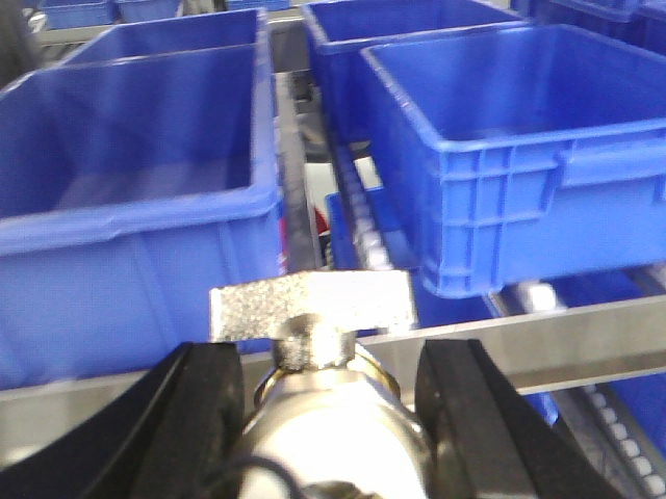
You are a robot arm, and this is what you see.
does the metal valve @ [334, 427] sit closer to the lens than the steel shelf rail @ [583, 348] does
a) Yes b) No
a)

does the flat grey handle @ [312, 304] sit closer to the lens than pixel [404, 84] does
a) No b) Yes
b)

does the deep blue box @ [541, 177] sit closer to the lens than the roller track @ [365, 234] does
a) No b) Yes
b)

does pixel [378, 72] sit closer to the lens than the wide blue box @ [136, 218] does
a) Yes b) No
b)

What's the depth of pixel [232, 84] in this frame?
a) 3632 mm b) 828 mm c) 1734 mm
b)

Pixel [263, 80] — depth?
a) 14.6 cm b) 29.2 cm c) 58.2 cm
c)

